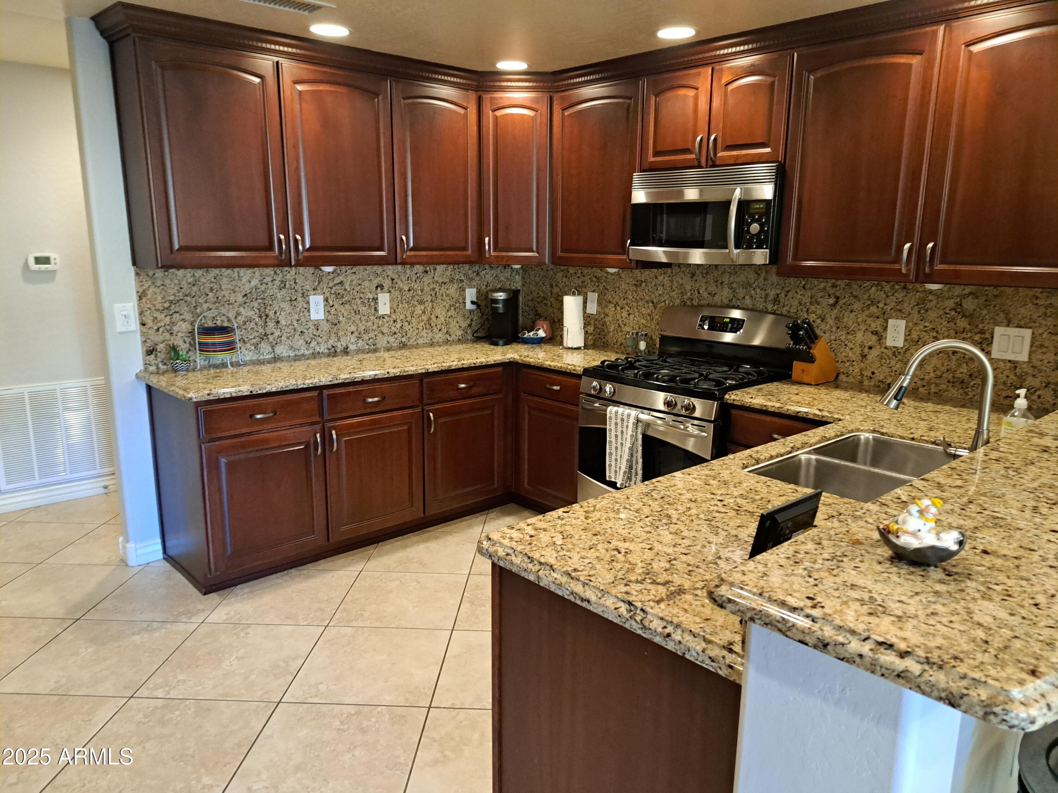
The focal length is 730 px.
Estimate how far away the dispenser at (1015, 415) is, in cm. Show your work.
Opposite edges: (1025, 388), (1002, 436)
Real span ≈ 15.5 cm
Span in pixels = √((1025 - 1002)² + (436 - 388)²) = 53 px
Depth = focal length · real span / span in pixels = 730 · 15.5 / 53 = 213.5 cm
